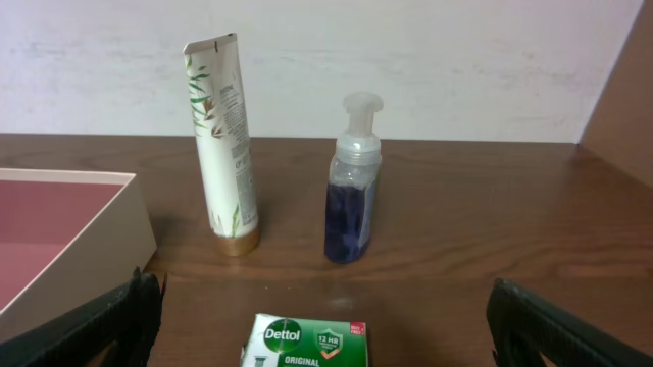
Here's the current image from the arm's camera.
**Question:** Along the approach axis only, how far from the fingertips to the white Pantene tube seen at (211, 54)?
**Answer:** 7.6 inches

**Question:** Would the gripper have to move left or right to meet the white Pantene tube?
**Answer:** Left

**Question:** Check the wrist cam and decide if the hand goes up or down to aim at the white Pantene tube.
**Answer:** Up

